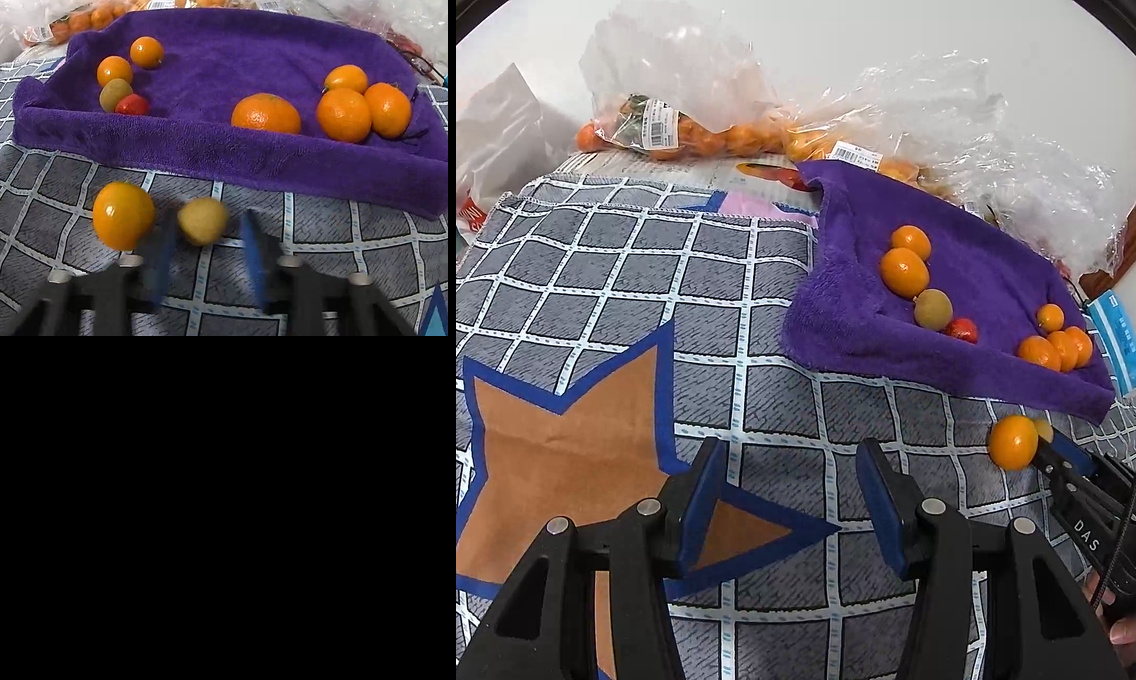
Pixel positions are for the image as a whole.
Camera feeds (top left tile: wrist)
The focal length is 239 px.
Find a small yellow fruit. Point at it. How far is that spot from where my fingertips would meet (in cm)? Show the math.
Where the fingertips would meet: at (212, 221), depth: about 12.9 cm
Small yellow fruit: at (203, 220), depth: about 10.8 cm
Ahead = object depth - fingertip depth = 10.8 - 12.9 = -2.1 cm
Right of the fingertips: about -0.4 cm
Down from the fingertips: about -0.6 cm
Total distance = sqrt(ahead^2 + right^2 + down^2) = sqrt((-2.1)^2 + (-0.4)^2 + (-0.6)^2) = 2.2 cm
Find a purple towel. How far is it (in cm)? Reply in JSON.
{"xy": [244, 55], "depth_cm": 23.0}
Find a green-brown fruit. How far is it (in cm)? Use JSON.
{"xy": [114, 92], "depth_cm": 16.5}
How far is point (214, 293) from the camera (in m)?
0.101
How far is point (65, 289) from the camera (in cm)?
5.2
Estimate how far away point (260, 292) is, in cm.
6.3
